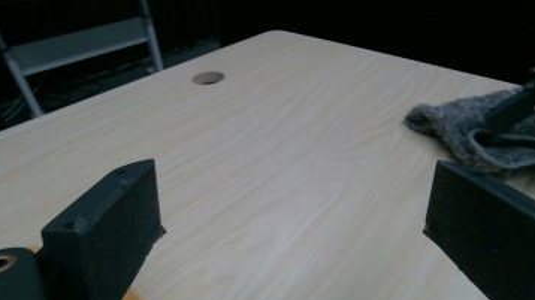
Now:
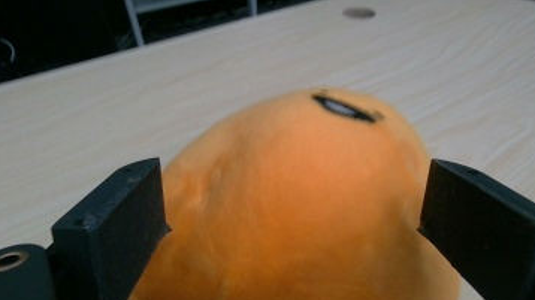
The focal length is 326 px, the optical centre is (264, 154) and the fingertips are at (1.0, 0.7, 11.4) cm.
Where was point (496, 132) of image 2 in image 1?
[308, 202]
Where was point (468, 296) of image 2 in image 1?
out of view
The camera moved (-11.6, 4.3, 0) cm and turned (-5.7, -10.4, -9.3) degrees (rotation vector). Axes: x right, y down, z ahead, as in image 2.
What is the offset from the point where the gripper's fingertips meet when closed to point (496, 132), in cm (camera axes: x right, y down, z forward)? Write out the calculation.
Match in image 1: (308, 202)
Lens distortion: small
Corrected for the turn = (308, 202) rotated by (5.7, 10.4, 9.3) degrees = (363, 182)
Parallax in x = 363 - 496 = -133 px
Pixels from centre = 363 - 264 = 99 px
Depth = (focal length * move right - pixels from centre * move ahead) / parallax = (326 * (-11.6) - 99 * 0) / (-133) = (-3781.6 - 0) / (-133) = -3781.6 / (-133) = 28.4 cm
Right of the camera: about 20.5 cm
Down from the camera: about -1.9 cm
Offset = (right, down, depth) - fingertips = (20.5, -1.9, 28.4) - (1.0, 0.7, 11.4) = (19.5, -2.6, 17.0) cm
Between the fingers? no
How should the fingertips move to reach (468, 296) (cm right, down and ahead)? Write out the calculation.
Match in image 1: out of view, so can't triangulate
Depth by eye: about 17.5 cm
Right of the camera: about 11.1 cm
Down from the camera: about 7.8 cm
Offset = (right, down, depth) - fingertips = (11.1, 7.8, 17.5) - (1.0, 0.7, 11.4) = (10.1, 7.1, 6.1) cm
Between the fingers? no
